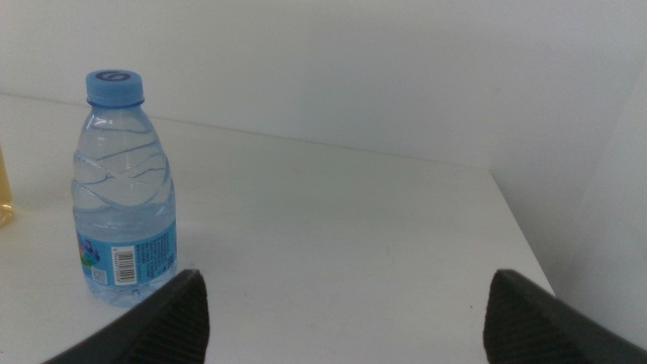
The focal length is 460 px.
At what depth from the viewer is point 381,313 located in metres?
0.369

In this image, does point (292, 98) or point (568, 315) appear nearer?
point (568, 315)

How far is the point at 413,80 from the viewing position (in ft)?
1.967

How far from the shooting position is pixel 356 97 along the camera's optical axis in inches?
24.27

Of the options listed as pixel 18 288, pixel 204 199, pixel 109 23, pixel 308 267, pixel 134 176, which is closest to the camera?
pixel 134 176

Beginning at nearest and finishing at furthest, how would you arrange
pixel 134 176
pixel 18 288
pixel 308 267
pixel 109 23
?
pixel 134 176 < pixel 18 288 < pixel 308 267 < pixel 109 23

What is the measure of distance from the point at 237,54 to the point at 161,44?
10.1 centimetres

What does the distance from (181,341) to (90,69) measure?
2.059 ft

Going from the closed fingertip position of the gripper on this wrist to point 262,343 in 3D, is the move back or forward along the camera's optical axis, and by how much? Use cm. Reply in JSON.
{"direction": "forward", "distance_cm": 20.7}

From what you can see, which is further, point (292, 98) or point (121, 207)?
point (292, 98)

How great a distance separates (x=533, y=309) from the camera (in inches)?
3.71

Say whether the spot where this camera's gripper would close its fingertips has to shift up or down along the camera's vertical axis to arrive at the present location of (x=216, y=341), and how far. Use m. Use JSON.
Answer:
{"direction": "down", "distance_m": 0.078}

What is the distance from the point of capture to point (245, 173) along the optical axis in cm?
54.6

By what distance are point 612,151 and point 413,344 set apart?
44.8cm

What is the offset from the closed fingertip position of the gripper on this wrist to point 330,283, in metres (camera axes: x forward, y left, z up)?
(0.274, -0.004, -0.053)

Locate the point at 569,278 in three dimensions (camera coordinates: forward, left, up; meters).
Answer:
(0.667, -0.367, -0.137)

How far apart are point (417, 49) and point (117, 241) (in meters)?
0.433

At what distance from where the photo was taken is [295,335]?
0.336 meters

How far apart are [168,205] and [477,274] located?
290 millimetres

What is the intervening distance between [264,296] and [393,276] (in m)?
0.122

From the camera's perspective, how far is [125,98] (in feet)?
0.893

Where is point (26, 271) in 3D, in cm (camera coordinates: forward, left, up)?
(35.3, 22.4, -6.7)

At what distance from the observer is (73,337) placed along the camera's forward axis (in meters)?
0.306

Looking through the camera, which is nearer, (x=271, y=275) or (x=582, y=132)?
(x=271, y=275)

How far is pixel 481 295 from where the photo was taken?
409mm

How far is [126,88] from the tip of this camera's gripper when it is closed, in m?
0.213

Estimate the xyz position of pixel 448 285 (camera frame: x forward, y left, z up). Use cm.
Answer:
(41.4, -11.9, -9.2)
